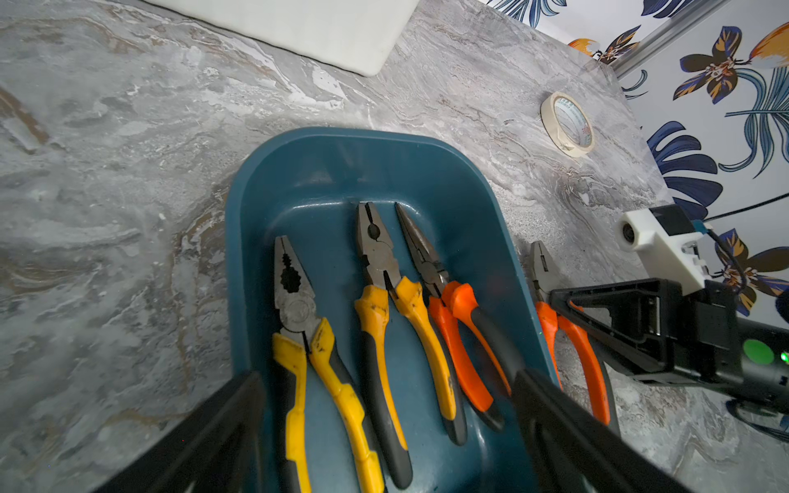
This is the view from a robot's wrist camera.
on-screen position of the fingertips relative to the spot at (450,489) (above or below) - Above.
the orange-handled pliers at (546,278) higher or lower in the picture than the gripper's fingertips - Higher.
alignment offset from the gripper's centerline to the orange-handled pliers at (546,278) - Right 15 centimetres; down 7 centimetres.
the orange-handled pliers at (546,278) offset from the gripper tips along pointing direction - 16 centimetres.
